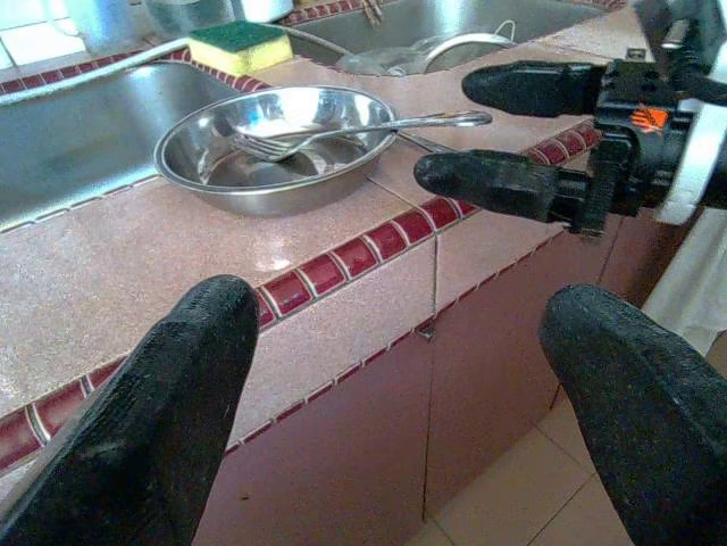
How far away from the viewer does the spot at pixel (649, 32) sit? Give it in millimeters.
173
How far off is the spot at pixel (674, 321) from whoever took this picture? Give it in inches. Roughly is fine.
31
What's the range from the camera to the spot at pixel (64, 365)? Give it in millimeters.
187
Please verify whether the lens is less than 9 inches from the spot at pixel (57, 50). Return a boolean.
false
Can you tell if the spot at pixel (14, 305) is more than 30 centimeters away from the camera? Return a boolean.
false
